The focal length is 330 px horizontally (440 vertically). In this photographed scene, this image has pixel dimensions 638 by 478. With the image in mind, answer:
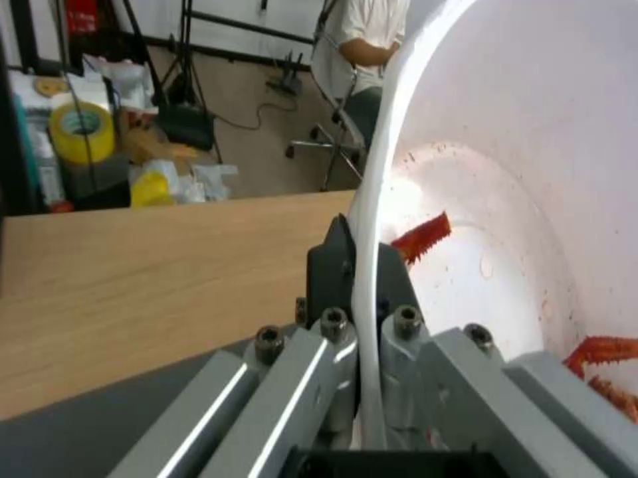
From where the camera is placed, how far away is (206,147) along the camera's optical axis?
1.993m

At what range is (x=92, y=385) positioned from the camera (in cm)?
42.1

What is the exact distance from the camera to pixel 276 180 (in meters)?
2.208

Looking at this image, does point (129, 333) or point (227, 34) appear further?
point (227, 34)

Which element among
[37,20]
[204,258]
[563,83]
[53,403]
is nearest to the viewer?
[563,83]

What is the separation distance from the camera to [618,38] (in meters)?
0.173

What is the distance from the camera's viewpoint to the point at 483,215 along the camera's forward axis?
0.217 metres

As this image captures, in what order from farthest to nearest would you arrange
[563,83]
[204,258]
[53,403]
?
[204,258] > [53,403] > [563,83]

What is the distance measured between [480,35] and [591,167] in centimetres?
10.5

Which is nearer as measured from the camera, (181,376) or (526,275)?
(526,275)

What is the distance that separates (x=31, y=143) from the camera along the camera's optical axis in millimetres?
729

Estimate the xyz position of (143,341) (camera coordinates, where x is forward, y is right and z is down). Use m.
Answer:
(0.476, -0.262, 0.113)

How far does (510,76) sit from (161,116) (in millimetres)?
2010

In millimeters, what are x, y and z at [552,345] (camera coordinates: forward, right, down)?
(217, 158, 54)

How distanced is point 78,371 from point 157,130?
154.1 centimetres

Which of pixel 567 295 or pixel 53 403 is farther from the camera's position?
pixel 53 403

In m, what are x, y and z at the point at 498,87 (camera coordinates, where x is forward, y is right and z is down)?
(0.195, 0.109, -0.070)

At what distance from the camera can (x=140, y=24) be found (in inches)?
89.45

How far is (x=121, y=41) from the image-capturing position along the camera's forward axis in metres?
1.991

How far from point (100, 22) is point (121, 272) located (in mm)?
2073

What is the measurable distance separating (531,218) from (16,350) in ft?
1.912

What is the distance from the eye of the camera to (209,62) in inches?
106.66

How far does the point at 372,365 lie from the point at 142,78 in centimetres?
188.5
